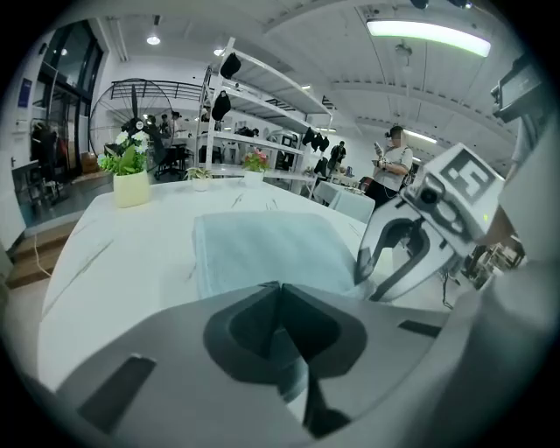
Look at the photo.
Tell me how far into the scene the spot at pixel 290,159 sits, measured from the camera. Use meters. The spot at pixel 290,159 sits about 2.92 m away.
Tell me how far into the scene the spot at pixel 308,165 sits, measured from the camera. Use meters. The spot at pixel 308,165 sits about 2.76 m away.
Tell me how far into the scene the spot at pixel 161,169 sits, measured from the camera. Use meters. The spot at pixel 161,169 sits about 1.88 m away.
